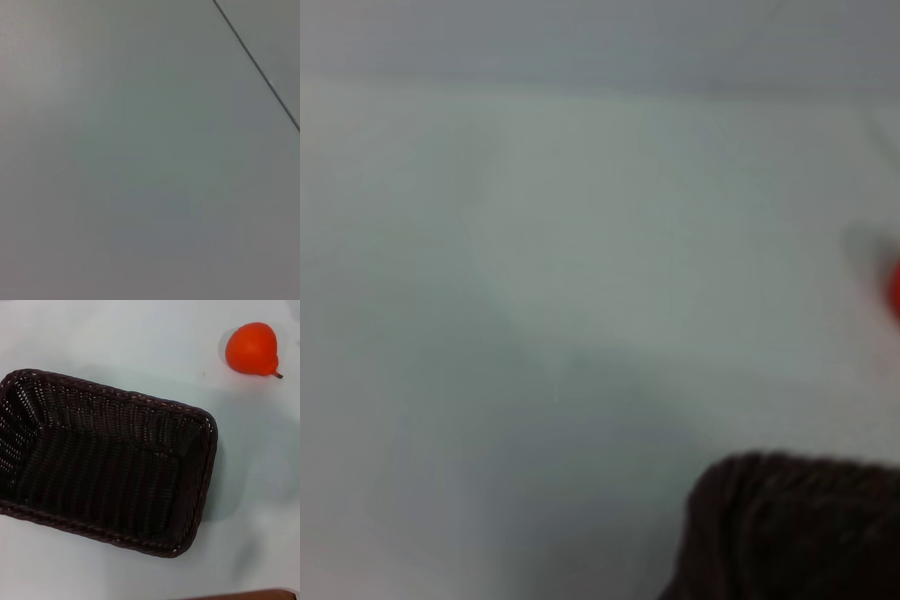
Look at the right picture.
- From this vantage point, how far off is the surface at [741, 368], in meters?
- 0.432 m
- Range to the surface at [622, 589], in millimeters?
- 328 mm
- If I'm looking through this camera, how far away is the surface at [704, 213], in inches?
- 19.5 in
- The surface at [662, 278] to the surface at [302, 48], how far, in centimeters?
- 19.2 cm
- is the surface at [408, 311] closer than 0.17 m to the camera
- no
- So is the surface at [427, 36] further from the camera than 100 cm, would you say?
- no
